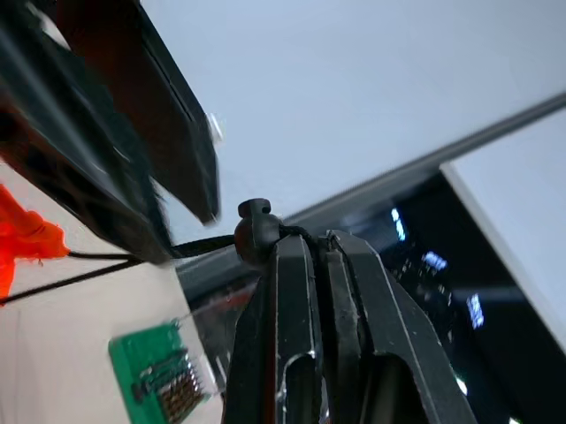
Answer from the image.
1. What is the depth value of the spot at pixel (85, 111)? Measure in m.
0.066
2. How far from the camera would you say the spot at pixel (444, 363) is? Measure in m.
0.056
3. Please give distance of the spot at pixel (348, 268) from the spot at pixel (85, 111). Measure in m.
0.061
